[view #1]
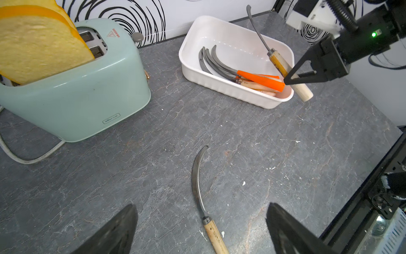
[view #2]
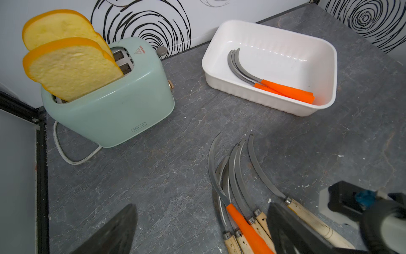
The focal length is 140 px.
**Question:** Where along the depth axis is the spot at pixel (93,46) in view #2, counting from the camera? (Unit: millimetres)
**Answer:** 207 mm

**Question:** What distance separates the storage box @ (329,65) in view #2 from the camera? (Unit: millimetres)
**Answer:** 403 mm

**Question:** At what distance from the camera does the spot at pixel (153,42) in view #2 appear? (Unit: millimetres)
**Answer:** 491 mm

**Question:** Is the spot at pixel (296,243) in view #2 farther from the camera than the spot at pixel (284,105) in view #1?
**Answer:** Nope

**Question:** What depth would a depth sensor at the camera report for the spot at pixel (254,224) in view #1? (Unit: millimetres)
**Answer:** 330 mm

